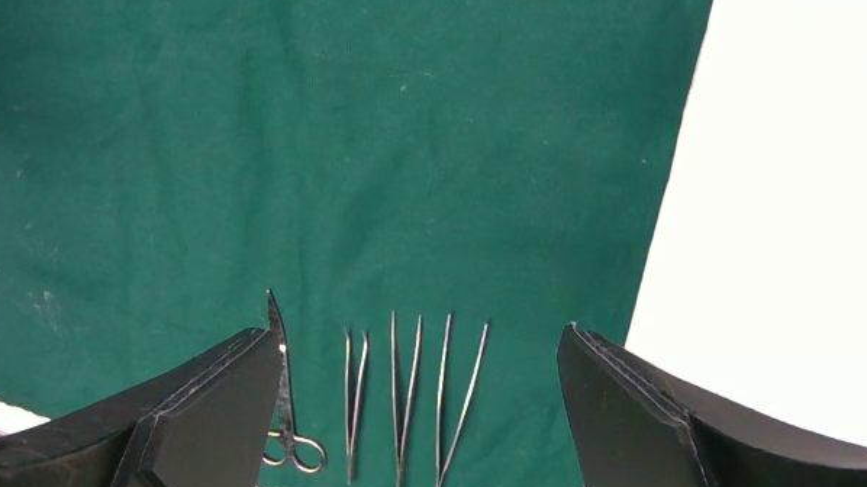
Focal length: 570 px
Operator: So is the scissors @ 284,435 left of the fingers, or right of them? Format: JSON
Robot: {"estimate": "left"}
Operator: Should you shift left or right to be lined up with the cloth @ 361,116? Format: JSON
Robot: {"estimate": "left"}
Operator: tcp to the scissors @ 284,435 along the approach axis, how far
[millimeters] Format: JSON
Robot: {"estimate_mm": 74}
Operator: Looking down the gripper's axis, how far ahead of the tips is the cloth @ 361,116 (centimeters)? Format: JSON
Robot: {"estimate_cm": 15.7}
